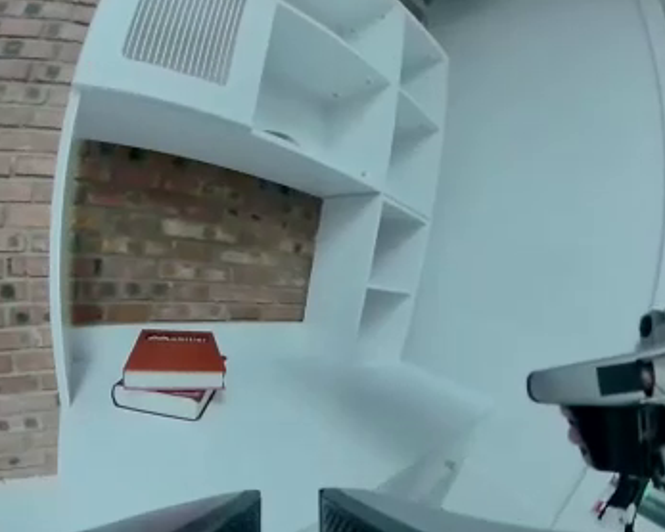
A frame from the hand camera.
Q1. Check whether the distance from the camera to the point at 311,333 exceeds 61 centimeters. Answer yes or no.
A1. Yes

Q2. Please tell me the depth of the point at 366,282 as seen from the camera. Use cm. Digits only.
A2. 81

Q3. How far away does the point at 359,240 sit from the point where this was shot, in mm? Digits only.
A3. 840

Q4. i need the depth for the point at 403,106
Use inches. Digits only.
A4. 35

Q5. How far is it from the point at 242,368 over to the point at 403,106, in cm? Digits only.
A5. 90

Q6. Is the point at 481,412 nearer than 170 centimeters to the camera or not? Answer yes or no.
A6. Yes

